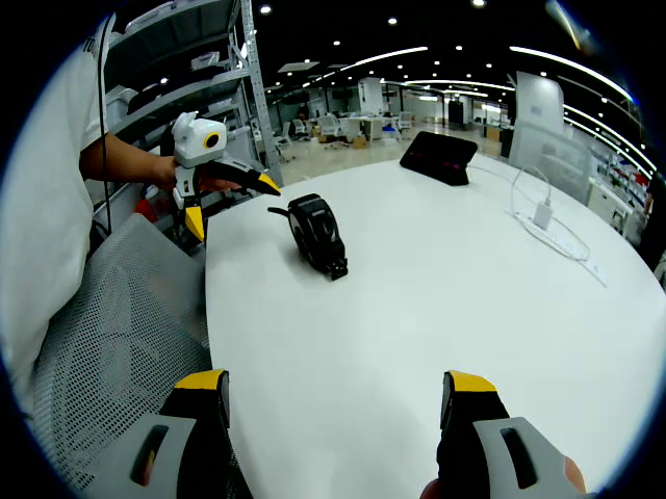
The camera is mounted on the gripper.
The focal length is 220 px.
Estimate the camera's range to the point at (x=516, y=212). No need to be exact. 36 cm
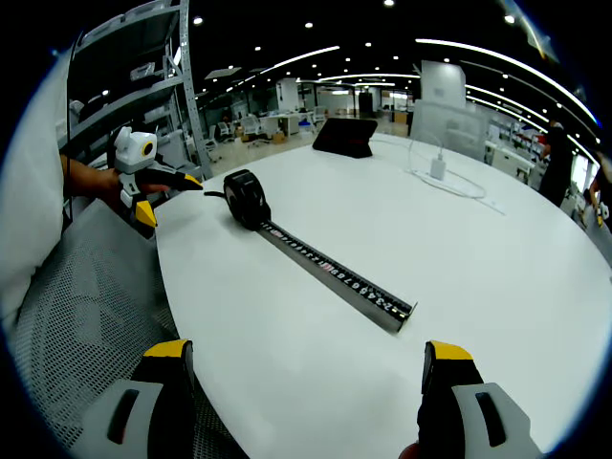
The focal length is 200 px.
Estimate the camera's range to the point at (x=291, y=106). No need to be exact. 493 cm
